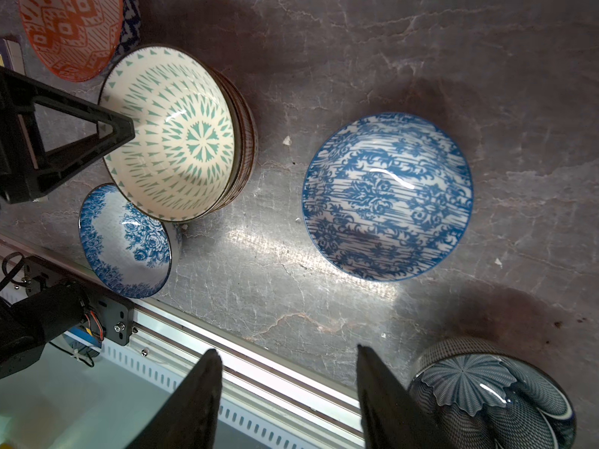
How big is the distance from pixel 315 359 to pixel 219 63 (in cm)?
32.0

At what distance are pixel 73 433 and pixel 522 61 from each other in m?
0.803

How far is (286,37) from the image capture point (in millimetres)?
227

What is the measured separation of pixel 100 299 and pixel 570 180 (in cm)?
53.0

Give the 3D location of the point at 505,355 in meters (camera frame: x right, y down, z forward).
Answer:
(0.152, 0.090, 0.198)

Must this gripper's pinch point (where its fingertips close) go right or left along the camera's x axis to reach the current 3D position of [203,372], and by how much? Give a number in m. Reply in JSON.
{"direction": "left", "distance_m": 0.026}

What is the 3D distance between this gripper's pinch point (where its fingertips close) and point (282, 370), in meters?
0.252

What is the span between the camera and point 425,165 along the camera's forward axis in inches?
8.20

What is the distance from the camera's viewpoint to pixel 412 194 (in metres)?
0.225

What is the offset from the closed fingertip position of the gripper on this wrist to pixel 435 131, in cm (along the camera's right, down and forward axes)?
(9.5, -10.8, 7.8)

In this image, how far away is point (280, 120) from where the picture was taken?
0.246m

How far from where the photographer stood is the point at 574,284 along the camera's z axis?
0.757 feet

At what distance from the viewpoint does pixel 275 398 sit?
328mm

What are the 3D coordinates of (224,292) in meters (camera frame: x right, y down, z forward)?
(-0.094, 0.078, 0.309)

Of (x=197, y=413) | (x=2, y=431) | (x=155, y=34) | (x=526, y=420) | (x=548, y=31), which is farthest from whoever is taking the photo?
(x=2, y=431)

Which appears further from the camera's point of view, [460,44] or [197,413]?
[460,44]

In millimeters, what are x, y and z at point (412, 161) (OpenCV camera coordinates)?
(93, -49, 214)

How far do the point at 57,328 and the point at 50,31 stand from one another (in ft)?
1.054

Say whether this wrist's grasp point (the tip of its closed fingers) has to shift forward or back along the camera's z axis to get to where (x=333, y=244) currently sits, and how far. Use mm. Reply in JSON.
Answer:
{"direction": "forward", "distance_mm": 125}

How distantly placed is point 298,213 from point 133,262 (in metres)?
0.212

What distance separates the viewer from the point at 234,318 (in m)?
0.315

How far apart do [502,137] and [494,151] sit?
0.011 m

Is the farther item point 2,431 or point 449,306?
point 2,431

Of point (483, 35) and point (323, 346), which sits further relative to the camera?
point (323, 346)

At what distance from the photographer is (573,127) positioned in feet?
0.669

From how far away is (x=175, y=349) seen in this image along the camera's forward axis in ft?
1.143

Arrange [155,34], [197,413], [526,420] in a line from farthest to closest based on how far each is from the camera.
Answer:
1. [155,34]
2. [526,420]
3. [197,413]
